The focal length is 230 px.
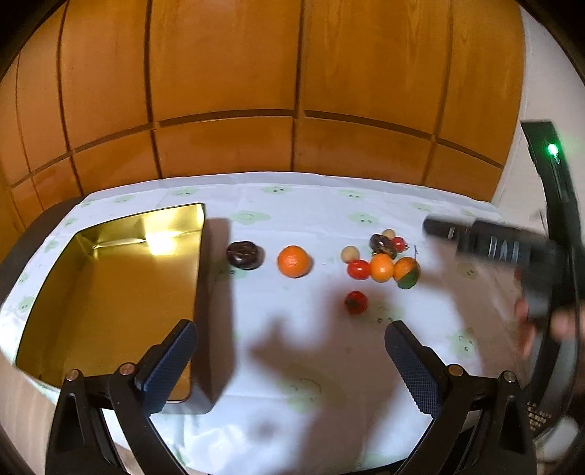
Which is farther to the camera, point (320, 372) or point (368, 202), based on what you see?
point (368, 202)

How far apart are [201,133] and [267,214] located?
0.303 metres

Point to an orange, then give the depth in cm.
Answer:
[293, 261], 26.2 cm

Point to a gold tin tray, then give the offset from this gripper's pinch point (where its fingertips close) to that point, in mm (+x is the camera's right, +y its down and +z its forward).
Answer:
(110, 292), offset (-251, 19, 104)

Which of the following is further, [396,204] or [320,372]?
[396,204]

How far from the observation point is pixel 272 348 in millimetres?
207

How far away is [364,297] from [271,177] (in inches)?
14.60

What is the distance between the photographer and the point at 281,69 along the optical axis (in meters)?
0.372

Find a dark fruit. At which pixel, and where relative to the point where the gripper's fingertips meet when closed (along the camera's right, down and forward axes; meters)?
(244, 255), offset (-0.056, -0.033, 0.140)

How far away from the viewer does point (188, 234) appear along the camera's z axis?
330 millimetres

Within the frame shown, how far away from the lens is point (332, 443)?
0.138 meters

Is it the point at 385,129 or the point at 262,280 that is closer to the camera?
the point at 262,280

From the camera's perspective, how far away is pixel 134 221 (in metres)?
0.294

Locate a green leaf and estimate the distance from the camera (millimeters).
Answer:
[408,282], 267 millimeters

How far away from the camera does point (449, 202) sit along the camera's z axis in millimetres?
512

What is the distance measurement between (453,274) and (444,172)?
0.413 m

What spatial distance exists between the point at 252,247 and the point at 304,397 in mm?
186

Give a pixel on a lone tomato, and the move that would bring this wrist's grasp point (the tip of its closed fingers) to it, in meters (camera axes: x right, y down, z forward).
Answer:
(355, 302), offset (0.072, 0.018, 0.105)

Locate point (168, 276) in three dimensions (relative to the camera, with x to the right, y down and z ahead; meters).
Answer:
(-0.164, 0.029, 0.267)

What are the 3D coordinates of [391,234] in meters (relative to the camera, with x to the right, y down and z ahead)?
(0.166, -0.033, 0.345)

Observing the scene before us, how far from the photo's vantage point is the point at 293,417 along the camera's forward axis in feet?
0.513

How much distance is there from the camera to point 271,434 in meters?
0.144
